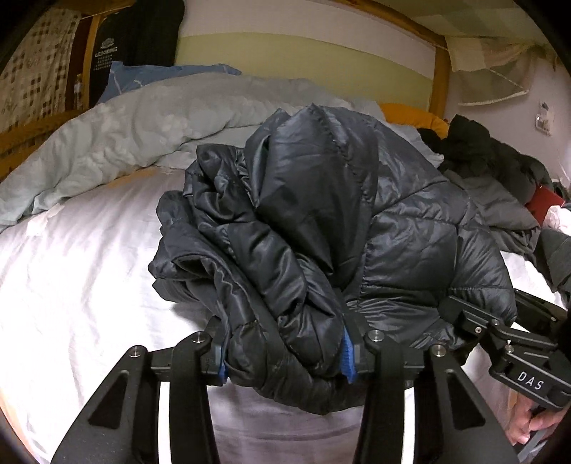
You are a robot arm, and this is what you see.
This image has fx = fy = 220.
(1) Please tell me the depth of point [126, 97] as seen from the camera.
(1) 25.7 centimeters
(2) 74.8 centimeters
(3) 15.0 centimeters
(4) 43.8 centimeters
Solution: (4) 43.8 centimeters
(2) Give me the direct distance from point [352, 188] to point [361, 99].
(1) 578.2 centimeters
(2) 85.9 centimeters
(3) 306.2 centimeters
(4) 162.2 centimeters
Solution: (2) 85.9 centimeters
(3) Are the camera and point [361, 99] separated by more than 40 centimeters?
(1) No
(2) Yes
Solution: (2) Yes
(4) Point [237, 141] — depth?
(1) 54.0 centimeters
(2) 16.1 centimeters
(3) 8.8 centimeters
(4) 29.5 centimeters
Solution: (1) 54.0 centimeters
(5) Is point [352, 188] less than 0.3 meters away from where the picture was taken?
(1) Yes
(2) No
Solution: (1) Yes
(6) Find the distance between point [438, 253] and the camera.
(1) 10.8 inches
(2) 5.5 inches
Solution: (2) 5.5 inches
